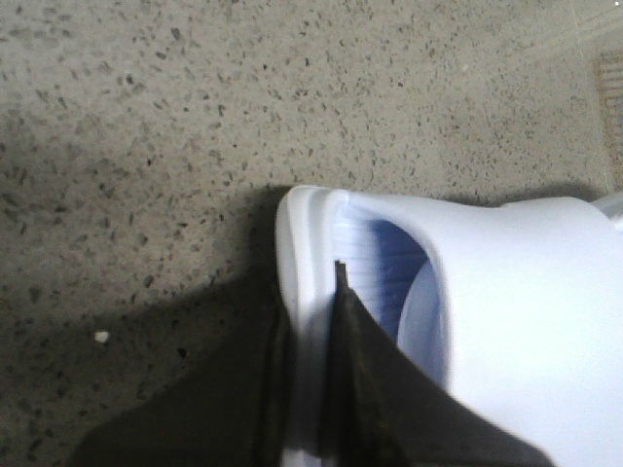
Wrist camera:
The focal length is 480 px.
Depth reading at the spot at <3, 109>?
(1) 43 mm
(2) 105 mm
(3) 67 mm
2
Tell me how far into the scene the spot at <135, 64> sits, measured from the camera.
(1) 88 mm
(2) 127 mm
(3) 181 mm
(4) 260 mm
2
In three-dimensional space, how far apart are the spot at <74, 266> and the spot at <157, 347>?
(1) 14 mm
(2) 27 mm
2
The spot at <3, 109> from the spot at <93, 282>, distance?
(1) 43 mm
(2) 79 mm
1
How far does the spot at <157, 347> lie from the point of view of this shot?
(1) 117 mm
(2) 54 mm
1
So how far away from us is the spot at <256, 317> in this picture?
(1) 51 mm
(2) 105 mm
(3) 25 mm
2
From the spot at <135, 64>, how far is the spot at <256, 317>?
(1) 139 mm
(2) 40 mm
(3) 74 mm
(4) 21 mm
3
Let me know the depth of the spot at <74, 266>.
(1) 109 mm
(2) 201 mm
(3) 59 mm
1
